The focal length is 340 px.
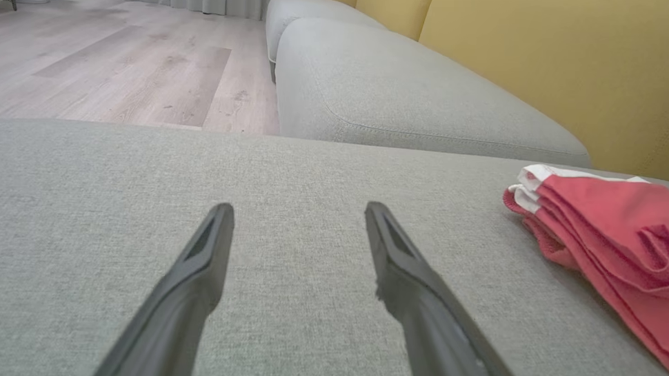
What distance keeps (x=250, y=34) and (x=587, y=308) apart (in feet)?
9.210

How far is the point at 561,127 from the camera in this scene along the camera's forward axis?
2.471ft

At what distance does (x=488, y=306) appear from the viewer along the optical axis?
206mm

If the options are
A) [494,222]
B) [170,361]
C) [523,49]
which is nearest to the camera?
[170,361]

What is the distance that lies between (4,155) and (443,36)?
1.442 meters

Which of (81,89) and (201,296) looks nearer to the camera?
(201,296)

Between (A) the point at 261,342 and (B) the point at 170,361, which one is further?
(A) the point at 261,342

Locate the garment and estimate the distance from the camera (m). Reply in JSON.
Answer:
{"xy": [635, 254], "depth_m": 0.207}

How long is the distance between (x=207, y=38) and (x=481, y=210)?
2.385m

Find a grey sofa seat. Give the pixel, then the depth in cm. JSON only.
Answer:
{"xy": [394, 88], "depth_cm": 66.2}

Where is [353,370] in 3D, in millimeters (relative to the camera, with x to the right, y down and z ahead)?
(8, 84, 155)

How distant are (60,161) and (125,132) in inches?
3.19

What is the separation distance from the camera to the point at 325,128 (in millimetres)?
580

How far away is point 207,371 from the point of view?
0.139 m

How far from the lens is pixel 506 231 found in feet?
0.904

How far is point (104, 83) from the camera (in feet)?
4.143

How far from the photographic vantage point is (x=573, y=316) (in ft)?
0.702

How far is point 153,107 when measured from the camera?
1181 mm

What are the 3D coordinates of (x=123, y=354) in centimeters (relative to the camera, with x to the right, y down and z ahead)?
(-3.7, 3.0, 5.5)
